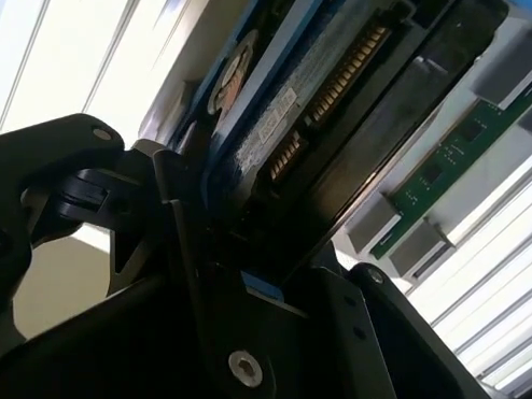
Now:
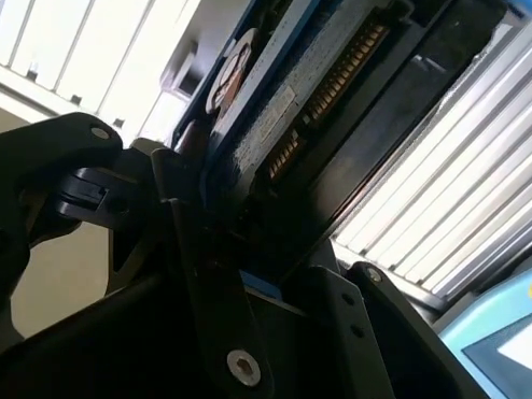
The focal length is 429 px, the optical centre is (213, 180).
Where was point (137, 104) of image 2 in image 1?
hidden
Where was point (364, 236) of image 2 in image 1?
hidden
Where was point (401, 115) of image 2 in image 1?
on the gripper
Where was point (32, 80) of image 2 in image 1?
out of view
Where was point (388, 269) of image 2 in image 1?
hidden
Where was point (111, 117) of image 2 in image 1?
hidden
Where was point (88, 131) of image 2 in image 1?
on the gripper
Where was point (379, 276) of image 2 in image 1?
on the gripper
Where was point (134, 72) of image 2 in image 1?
hidden
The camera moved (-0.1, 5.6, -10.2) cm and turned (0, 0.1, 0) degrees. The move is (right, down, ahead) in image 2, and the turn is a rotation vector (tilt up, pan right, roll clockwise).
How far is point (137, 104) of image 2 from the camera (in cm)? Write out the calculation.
Same point in image 1: hidden, so can't triangulate
Depth ≈ 37.1 cm
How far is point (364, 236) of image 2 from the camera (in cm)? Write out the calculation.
Same point in image 1: hidden, so can't triangulate
Depth ≈ 43.2 cm
